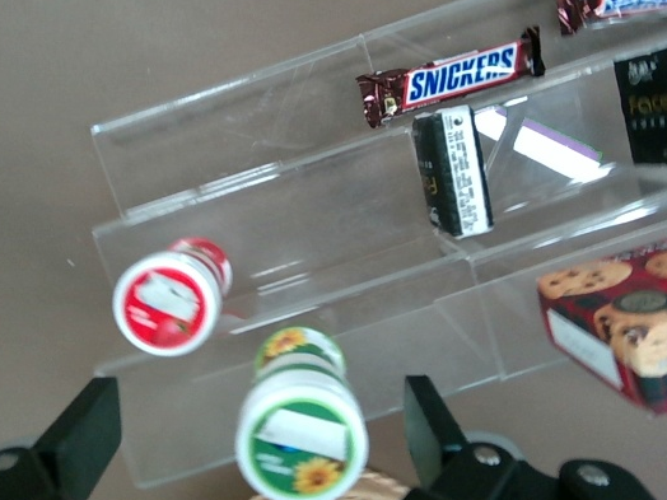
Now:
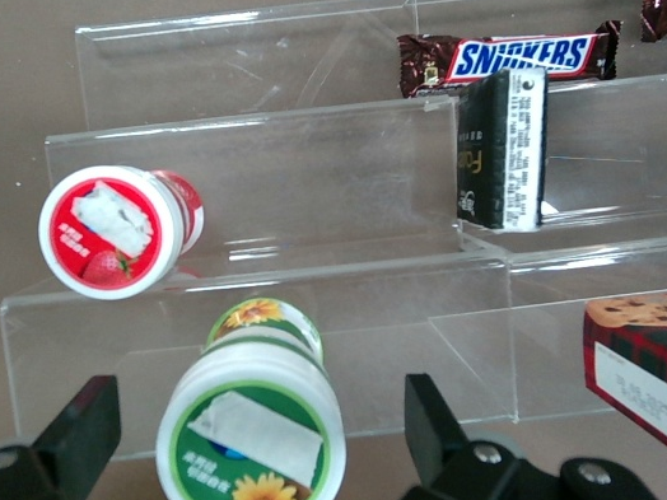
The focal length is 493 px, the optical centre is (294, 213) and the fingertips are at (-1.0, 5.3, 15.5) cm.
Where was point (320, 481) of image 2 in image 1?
[351, 455]
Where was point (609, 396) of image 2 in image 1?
[563, 348]
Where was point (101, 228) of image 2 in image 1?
[160, 305]
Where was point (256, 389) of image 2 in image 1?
[296, 404]
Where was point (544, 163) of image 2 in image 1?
[484, 177]
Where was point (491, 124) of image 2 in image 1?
[437, 156]
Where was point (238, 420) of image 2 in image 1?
[288, 427]
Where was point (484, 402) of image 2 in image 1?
[476, 369]
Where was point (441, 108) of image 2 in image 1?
[400, 138]
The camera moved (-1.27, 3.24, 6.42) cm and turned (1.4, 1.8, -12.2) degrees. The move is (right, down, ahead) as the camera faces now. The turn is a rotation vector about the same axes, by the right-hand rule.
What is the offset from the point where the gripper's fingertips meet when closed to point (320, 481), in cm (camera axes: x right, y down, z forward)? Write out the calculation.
Same point in image 1: (351, 455)
Lens distortion: small
With the camera's turn undone = (351, 455) rotated by (-1.4, -1.8, 12.2) degrees = (282, 475)
Parallax in x = 282 - 320 = -38 px
Pixels from centre = 282 - 294 = -12 px
Depth = (focal length × move right - pixels from centre × move ahead) / parallax = (493 × (-1.27) - (-12) × 6.42) / (-38) = (-626.11 - (-77.04)) / (-38) = -549.07 / (-38) = 14.4 cm
Right of the camera = (x - centre x) × depth / focal length = (320 - 294) × 14.4 / 493 = 0.8 cm
Down from the camera = (y - centre y) × depth / focal length = (481 - 213) × 14.4 / 493 = 7.8 cm
Offset = (right, down, depth) - fingertips = (0.8, 7.8, 14.4) - (-1.0, 5.3, 15.5) = (1.8, 2.5, -1.1) cm
Is that point where the fingertips would close? no
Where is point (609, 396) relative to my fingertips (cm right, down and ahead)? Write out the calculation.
Same point in image 1: (563, 348)
Lens distortion: small
With the camera's turn undone = (563, 348) rotated by (-1.4, -1.8, 12.2) degrees = (510, 411)
Parallax in x = 510 - 609 = -99 px
Pixels from centre = 510 - 294 = 216 px
Depth = (focal length × move right - pixels from centre × move ahead) / parallax = (493 × (-1.27) - 216 × 6.42) / (-99) = (-626.11 - 1386.72) / (-99) = -2012.83 / (-99) = 20.3 cm
Right of the camera ≈ 13.1 cm
Down from the camera ≈ 7.7 cm
Offset = (right, down, depth) - fingertips = (13.1, 7.7, 20.3) - (-1.0, 5.3, 15.5) = (14.1, 2.4, 4.8) cm
Is that point where the fingertips would close? no
